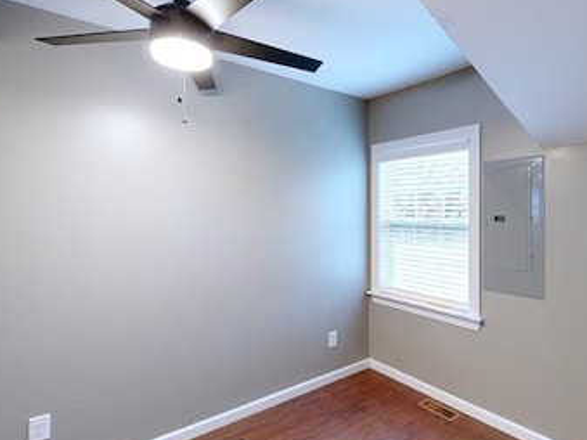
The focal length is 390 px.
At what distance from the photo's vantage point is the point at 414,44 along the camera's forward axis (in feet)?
7.21

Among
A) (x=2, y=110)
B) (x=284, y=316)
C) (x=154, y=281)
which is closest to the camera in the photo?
(x=2, y=110)

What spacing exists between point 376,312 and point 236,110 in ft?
6.58

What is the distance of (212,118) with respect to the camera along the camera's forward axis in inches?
100

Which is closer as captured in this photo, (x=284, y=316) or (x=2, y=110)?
(x=2, y=110)

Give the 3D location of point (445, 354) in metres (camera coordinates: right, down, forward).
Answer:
(1.12, 0.96, 2.74)

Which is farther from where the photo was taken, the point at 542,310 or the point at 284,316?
the point at 284,316

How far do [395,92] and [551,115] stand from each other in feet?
4.71

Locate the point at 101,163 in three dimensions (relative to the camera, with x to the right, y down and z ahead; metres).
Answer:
(-1.01, -0.31, 2.21)

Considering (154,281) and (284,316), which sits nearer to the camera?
(154,281)

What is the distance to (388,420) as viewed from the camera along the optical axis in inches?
101

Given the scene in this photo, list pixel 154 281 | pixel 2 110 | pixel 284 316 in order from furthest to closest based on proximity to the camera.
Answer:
pixel 284 316 > pixel 154 281 > pixel 2 110

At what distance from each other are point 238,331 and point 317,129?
5.23 feet

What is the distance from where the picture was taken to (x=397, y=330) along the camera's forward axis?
313 cm

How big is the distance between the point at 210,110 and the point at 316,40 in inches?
31.5

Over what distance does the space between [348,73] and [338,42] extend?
50 cm

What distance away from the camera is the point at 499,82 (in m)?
1.68

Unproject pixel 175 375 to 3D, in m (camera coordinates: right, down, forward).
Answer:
(-0.68, 0.92, 2.47)

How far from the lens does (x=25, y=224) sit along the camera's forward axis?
2.04 m

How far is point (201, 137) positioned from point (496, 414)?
102 inches

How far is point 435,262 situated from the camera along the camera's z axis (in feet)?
9.43

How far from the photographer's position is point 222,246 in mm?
2621

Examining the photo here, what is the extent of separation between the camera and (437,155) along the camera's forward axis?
280cm
